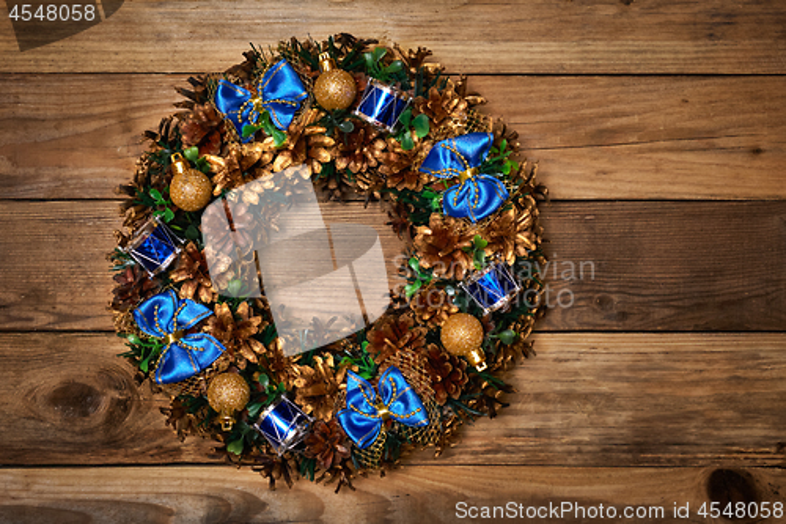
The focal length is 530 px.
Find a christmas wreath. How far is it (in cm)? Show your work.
Location: (326, 361)
Edges: (238, 461), (420, 49)
Size in pixels = √((420 − 238)² + (461 − 49)²) = 450 px
Actual size ≈ 36.3 cm
Depth = focal length × actual size ÷ size in pixels = 530 × 36.3 ÷ 450 = 42.8 cm
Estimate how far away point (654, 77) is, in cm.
48.7
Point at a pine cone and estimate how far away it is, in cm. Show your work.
Location: (318, 386)
Edges: (316, 417), (319, 356)
Size in pixels = √((319 − 316)² + (417 − 356)²) = 61 px
Actual size ≈ 5.0 cm
Depth = focal length × actual size ÷ size in pixels = 530 × 5.0 ÷ 61 = 43.4 cm
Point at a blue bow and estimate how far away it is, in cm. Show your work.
Location: (175, 342)
Edges: (156, 295), (197, 372)
Size in pixels = √((197 − 156)² + (372 − 295)²) = 87 px
Actual size ≈ 6.9 cm
Depth = focal length × actual size ÷ size in pixels = 530 × 6.9 ÷ 87 = 42.0 cm
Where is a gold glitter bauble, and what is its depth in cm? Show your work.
Location: (189, 186)
Edges: (173, 154), (200, 208)
Size in pixels = √((200 − 173)² + (208 − 154)²) = 60 px
Actual size ≈ 4.6 cm
Depth = focal length × actual size ÷ size in pixels = 530 × 4.6 ÷ 60 = 40.6 cm
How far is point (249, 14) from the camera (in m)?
0.481
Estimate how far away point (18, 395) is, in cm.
48.3
